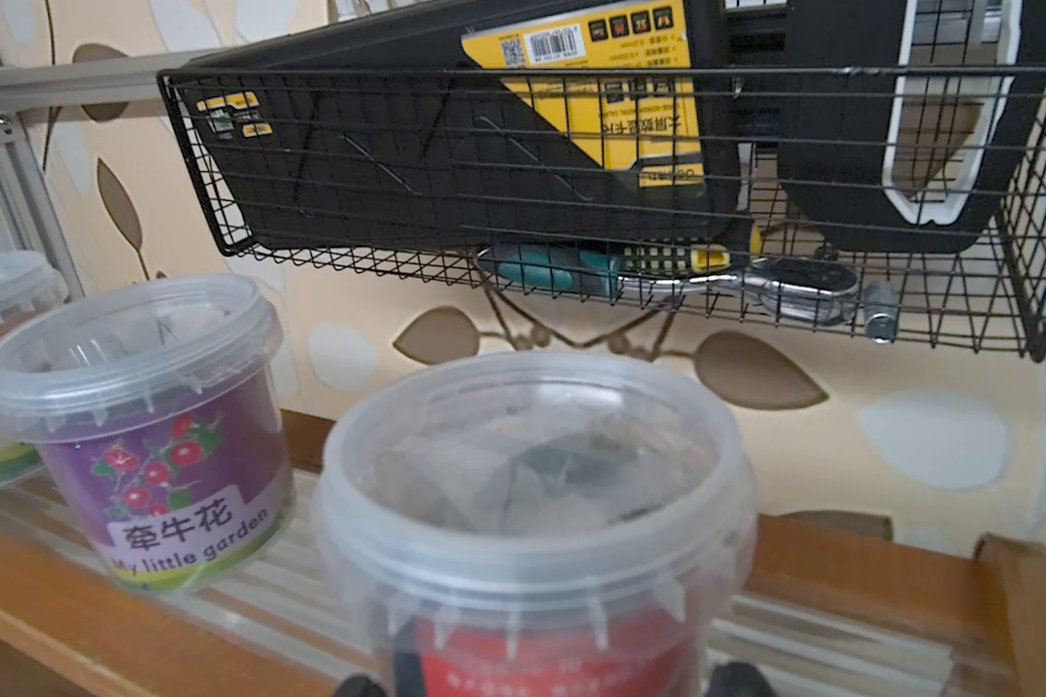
Please report the distance between the lens and the flower-lidded seed container at pixel <129, 379>. 0.153 m
